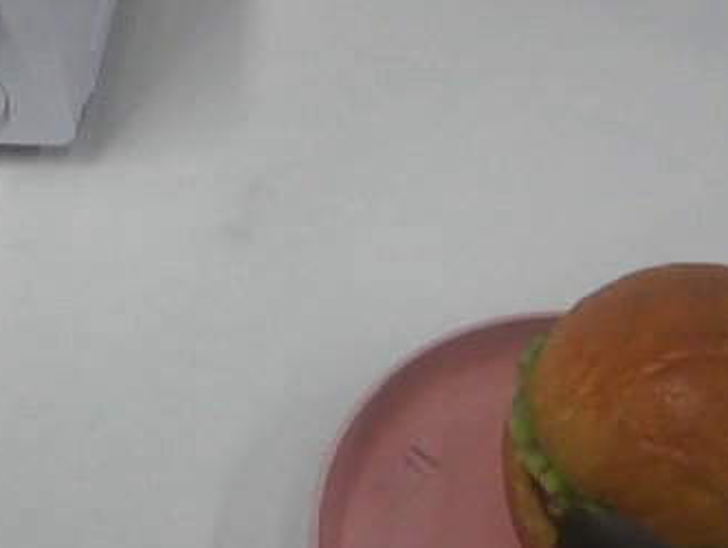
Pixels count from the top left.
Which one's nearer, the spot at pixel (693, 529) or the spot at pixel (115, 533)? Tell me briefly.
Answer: That's the spot at pixel (693, 529).
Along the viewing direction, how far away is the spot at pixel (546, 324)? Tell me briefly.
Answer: The camera is 17.4 in from the spot at pixel (546, 324).
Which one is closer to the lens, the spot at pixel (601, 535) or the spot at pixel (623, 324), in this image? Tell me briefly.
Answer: The spot at pixel (601, 535) is closest.
